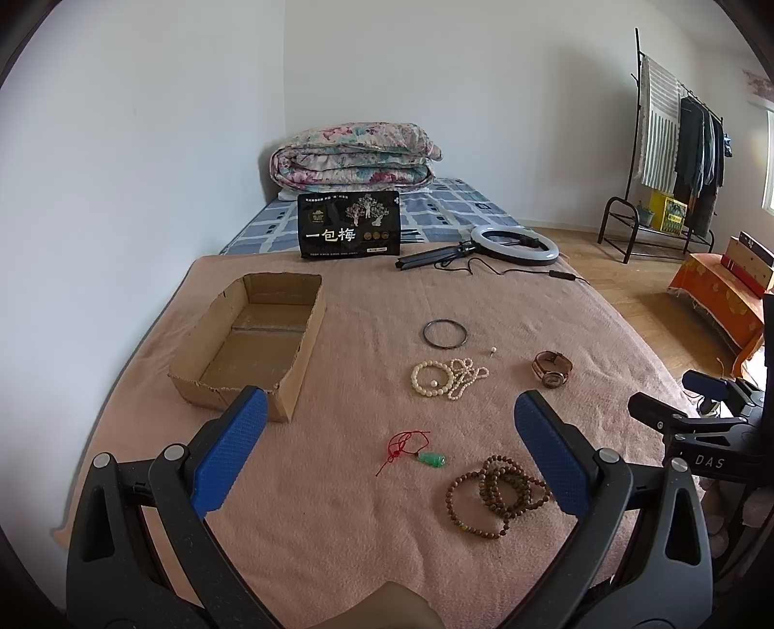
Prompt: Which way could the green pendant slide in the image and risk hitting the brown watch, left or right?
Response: right

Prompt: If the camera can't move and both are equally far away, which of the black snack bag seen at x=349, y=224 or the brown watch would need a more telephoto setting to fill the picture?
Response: the brown watch

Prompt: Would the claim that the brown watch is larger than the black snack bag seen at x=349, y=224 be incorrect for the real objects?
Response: yes

